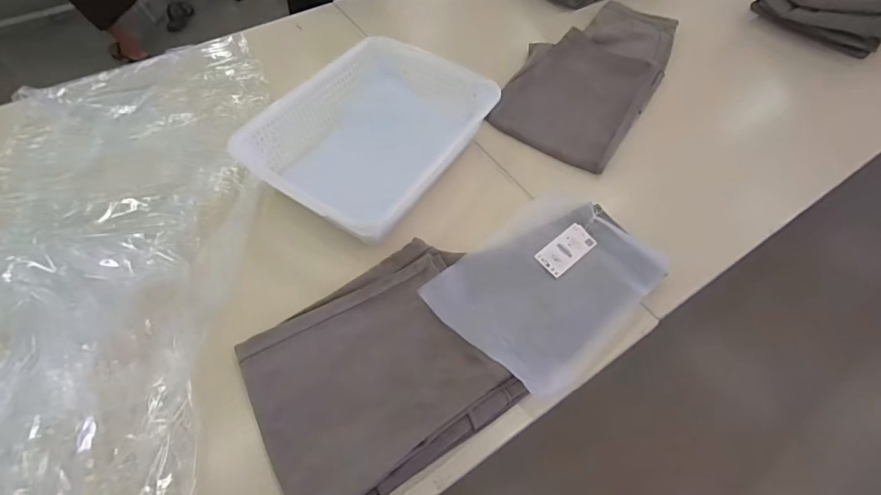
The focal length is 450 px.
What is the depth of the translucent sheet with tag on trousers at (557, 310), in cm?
76.3
